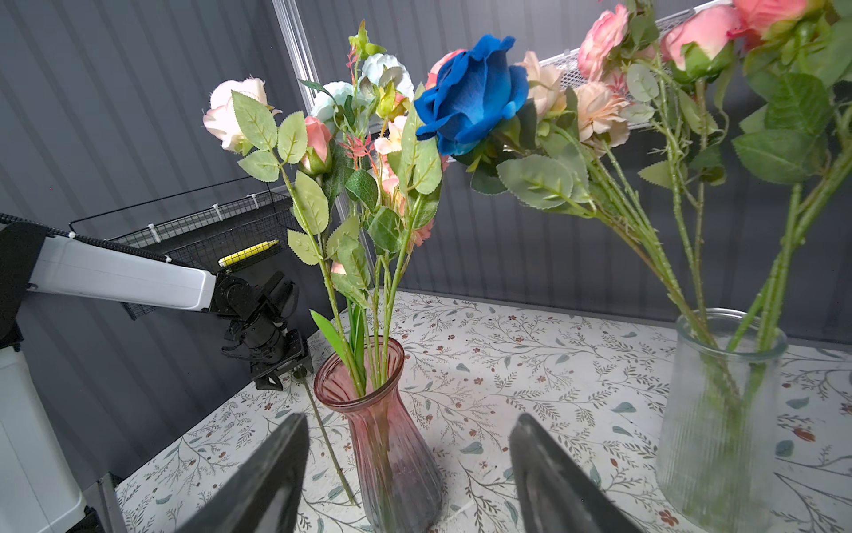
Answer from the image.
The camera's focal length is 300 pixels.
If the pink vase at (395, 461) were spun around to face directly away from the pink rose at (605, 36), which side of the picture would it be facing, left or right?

Left

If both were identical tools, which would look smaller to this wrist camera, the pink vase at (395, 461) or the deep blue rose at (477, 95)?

The pink vase

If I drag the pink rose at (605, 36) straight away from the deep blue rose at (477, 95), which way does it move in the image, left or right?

Right

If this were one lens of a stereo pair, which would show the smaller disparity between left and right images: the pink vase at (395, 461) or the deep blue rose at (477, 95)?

The pink vase

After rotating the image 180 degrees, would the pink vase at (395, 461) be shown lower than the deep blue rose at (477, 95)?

No

